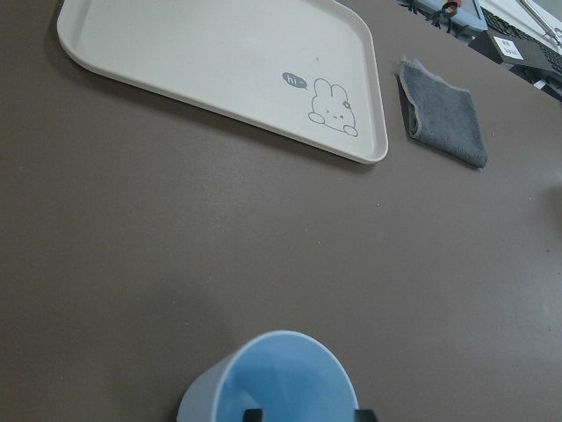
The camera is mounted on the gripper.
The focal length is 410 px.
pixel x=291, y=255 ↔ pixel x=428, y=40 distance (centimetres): 44.7
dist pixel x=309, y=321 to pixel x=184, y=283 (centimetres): 9.7
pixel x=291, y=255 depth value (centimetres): 32.0
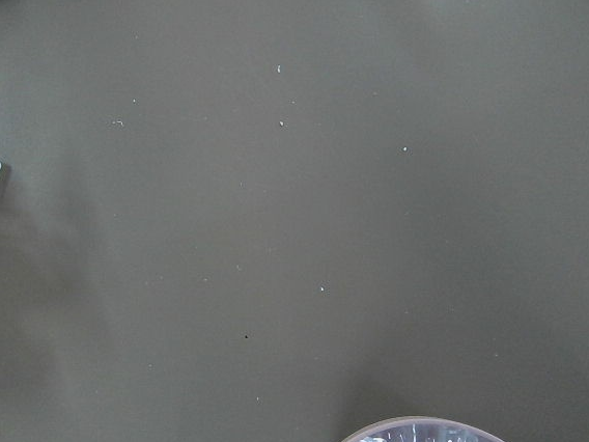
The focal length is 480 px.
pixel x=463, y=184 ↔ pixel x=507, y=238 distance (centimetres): 6.1
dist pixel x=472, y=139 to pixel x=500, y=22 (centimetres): 11.8
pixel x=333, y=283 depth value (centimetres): 43.6
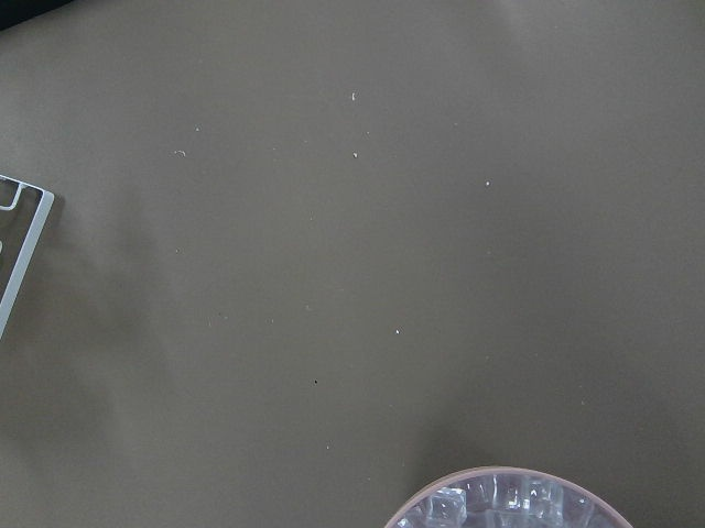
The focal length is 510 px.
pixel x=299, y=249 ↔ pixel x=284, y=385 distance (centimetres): 11.8
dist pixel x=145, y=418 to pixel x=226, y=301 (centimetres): 12.0
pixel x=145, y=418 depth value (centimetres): 44.0
